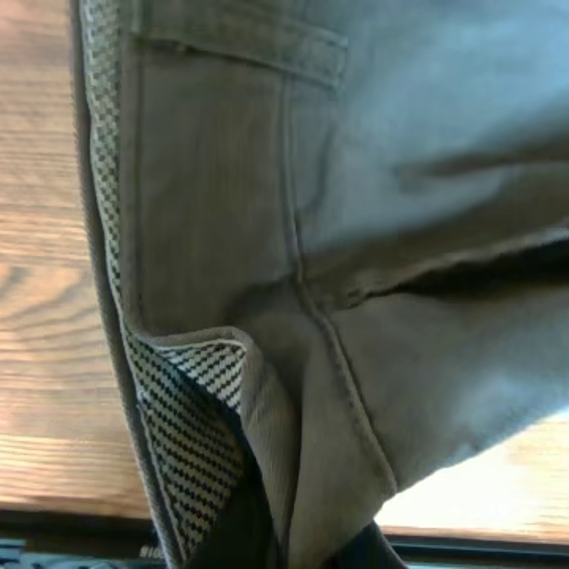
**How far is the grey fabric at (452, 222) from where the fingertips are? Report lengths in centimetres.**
12.3 cm

